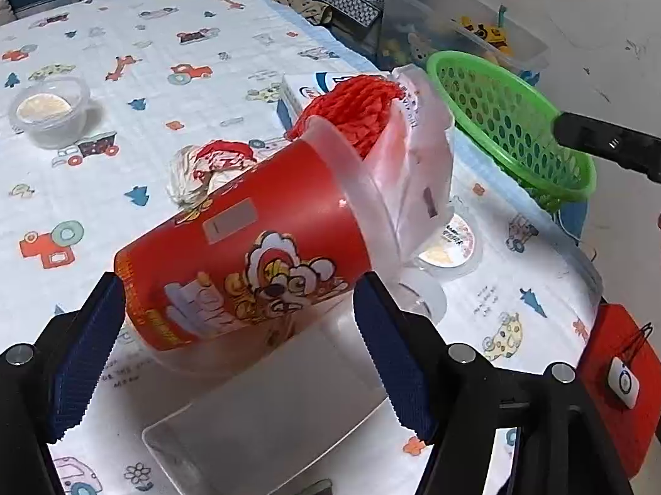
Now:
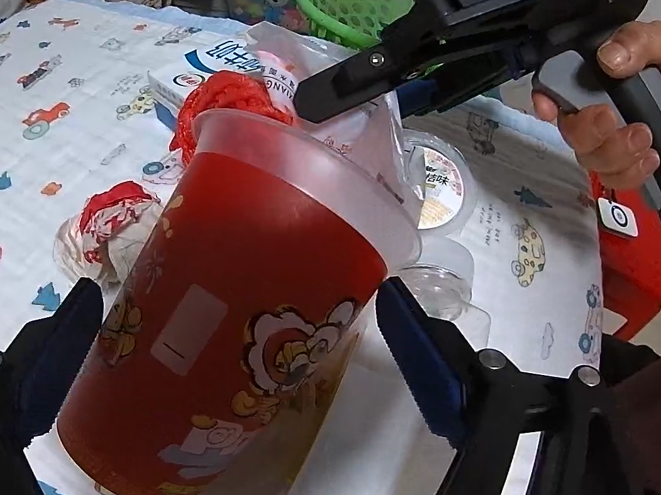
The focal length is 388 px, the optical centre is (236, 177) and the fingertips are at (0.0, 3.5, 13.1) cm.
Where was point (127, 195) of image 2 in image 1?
[242, 151]
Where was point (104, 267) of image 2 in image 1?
[199, 186]
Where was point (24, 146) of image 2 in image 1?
[165, 86]
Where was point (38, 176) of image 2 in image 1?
[167, 112]
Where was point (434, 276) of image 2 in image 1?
[412, 299]
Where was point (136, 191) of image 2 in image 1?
[248, 152]
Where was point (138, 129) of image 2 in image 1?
[258, 112]
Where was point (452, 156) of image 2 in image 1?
[478, 233]
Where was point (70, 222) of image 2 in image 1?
[192, 148]
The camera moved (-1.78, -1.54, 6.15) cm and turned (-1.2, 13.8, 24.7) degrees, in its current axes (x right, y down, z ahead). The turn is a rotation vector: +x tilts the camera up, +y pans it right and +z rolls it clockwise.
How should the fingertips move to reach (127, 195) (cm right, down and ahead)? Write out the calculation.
Match in image 1: (242, 151)
Lens distortion: small
With the camera's turn undone = (242, 151) rotated by (1.2, -13.8, -24.7) degrees = (136, 162)
Disparity in y = 162 − 195 = -33 px
Pixels from centre = 162 − 177 = -15 px
Depth = (focal length × move down − pixels from centre × move ahead) / disparity = (388 × (-1.54) − (-15) × 6.15) / (-33) = (-597.52 − (-92.25)) / (-33) = -505.27 / (-33) = 15.3 cm
Right of the camera = (x − centre x) × depth / focal length = (127 − 236) × 15.3 / 388 = -4.3 cm
Down from the camera = (y − centre y) × depth / focal length = (195 − 177) × 15.3 / 388 = 0.7 cm
Offset = (right, down, depth) − fingertips = (-4.3, 0.7, 15.3) − (0.0, 3.5, 13.1) = (-4.3, -2.8, 2.2) cm
Between the fingers? no
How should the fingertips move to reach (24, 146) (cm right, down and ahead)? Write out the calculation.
Match in image 1: (165, 86)
Lens distortion: too large to triangulate
Depth by eye ≈ 26.1 cm
Right of the camera ≈ -16.0 cm
Down from the camera ≈ -2.4 cm
Offset = (right, down, depth) − fingertips = (-16.0, -2.4, 26.1) − (0.0, 3.5, 13.1) = (-16.0, -5.9, 13.0) cm
Between the fingers? no
